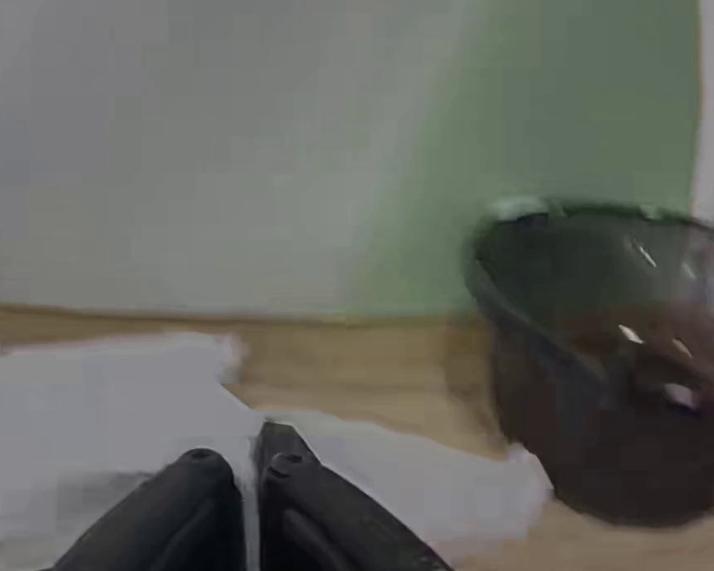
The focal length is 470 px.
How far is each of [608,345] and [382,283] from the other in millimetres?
283

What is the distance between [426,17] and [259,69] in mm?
195

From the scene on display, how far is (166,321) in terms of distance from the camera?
0.590 m

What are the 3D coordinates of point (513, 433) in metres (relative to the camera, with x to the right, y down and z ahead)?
(0.139, 0.129, 0.387)

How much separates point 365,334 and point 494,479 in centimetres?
25.8

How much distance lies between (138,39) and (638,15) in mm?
609

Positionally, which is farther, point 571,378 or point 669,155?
point 669,155

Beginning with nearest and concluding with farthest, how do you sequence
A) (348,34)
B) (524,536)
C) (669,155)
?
1. (524,536)
2. (348,34)
3. (669,155)

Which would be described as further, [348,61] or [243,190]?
[243,190]

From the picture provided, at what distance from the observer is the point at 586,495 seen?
1.038 ft

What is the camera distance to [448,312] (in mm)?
595

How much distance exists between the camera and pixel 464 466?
0.384 meters

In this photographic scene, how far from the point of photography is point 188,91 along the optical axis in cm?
47.2

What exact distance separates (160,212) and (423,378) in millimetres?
365

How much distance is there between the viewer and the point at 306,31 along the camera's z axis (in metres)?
0.453

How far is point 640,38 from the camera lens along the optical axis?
46.1 centimetres

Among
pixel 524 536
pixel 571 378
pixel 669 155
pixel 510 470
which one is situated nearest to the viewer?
pixel 571 378

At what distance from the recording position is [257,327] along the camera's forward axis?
1.940 ft

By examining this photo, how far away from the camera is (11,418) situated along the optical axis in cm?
37.1

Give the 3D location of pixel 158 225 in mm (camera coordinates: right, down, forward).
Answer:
(-245, -71, 538)

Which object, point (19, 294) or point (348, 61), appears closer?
point (348, 61)

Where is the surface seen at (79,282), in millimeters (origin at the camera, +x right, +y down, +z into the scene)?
(-381, 4, 568)

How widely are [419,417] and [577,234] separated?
10.44 inches
